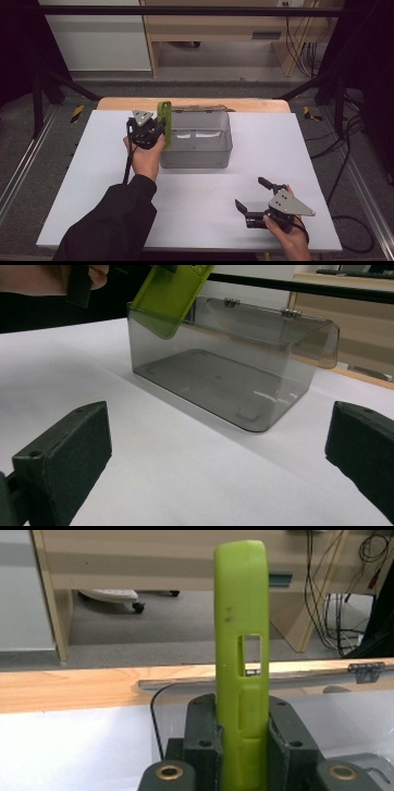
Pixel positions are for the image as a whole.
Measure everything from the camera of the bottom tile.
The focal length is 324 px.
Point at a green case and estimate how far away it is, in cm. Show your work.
Location: (242, 711)
Opposite edges: (216, 711), (269, 710)
Span in the image = √((269 − 216)² + (711 − 710)²) = 53 px
Actual span ≈ 1.5 cm
Distance from the camera = focal length × actual span ÷ span in the image = 324 × 1.5 ÷ 53 = 9.2 cm
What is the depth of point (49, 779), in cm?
25.0
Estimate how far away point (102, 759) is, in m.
0.272
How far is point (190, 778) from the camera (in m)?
0.071
